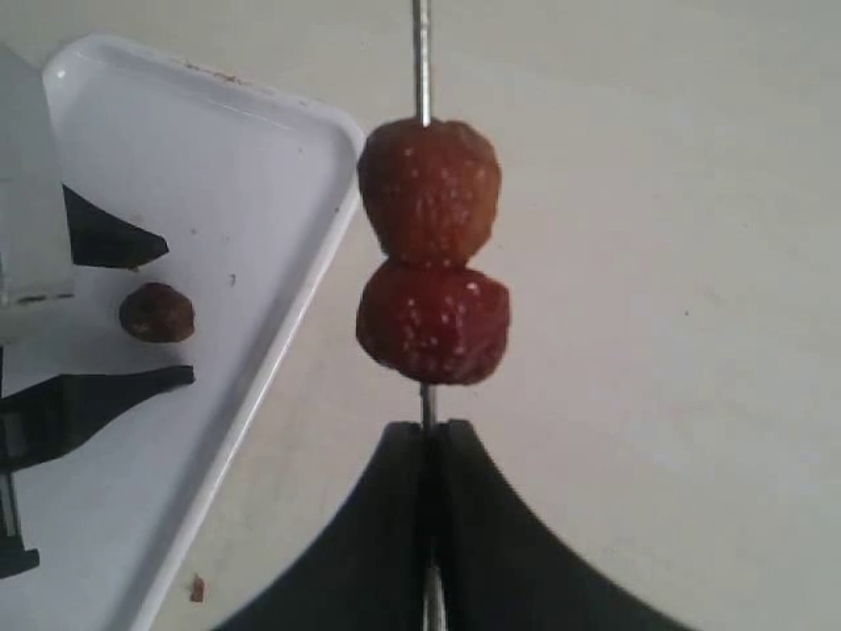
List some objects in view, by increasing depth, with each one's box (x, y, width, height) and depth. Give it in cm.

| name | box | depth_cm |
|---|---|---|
| red fruit | [357, 120, 144, 148] | 9.6 |
| red fruit | [356, 260, 154, 125] | 9.6 |
| red fruit | [118, 283, 76, 60] | 26.7 |
| white tray | [0, 35, 363, 596] | 29.4 |

